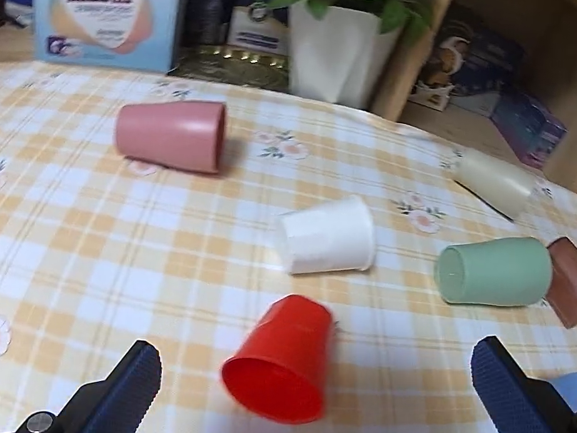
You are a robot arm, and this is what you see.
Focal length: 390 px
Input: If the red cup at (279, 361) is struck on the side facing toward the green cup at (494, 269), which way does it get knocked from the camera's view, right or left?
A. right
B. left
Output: B.
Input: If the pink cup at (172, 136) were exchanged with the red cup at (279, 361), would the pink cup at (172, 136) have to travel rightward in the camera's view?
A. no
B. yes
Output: B.
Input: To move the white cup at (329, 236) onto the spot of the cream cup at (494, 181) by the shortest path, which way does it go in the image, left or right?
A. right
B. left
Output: A.
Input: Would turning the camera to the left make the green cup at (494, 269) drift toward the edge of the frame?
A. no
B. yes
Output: B.
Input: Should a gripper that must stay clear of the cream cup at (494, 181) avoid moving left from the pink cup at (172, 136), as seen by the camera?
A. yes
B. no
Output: B.
